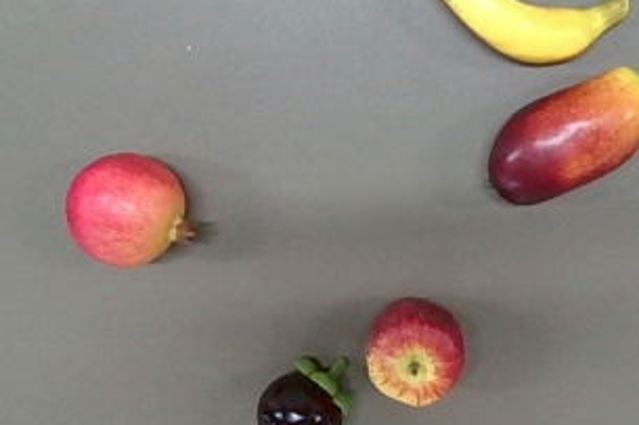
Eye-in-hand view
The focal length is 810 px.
Q: When a scanner sweeps this picture from top to bottom, does it reach the banana later than the apple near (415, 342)?
A) no
B) yes
A: A
Q: On which side should I place a label so it sits over the banana, left or right?
A) left
B) right
A: B
Q: If you rotated the image a full 360 degrees, which side of the apple would the banana be on, right or left?
A) left
B) right
A: B
